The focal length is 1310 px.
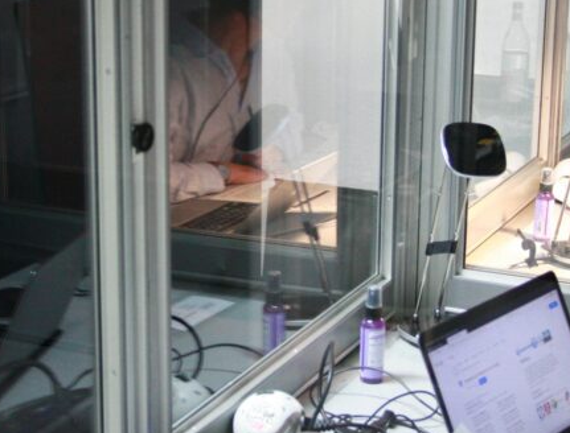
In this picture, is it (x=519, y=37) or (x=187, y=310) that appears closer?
(x=187, y=310)

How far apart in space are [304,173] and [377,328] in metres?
0.35

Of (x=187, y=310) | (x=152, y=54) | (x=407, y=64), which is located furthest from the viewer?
(x=407, y=64)

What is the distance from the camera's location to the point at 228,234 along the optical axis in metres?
2.35

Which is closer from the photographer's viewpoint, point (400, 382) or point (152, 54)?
point (152, 54)

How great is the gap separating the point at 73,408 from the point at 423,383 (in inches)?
29.1

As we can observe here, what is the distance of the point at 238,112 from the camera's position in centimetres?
235

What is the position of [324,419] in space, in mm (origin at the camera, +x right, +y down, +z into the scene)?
(67, 344, 2243)

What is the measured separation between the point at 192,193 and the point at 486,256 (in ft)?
3.10

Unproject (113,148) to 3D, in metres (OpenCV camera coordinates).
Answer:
(-0.24, -0.09, 1.79)

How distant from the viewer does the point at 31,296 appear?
7.46 ft

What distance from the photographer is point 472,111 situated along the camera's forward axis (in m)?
2.82

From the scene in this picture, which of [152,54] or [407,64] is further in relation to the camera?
[407,64]

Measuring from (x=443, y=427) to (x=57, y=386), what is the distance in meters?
0.66

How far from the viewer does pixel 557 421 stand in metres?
2.09

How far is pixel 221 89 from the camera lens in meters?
2.26

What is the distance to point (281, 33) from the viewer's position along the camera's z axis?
8.07ft

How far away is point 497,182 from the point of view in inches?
112

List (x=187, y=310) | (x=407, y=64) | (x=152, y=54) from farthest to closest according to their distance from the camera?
(x=407, y=64), (x=187, y=310), (x=152, y=54)

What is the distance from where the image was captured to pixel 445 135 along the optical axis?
2665mm

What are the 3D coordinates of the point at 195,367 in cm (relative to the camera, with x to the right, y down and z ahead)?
(-15, 25, 216)

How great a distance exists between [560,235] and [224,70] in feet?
3.01

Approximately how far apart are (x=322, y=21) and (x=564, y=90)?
61 cm
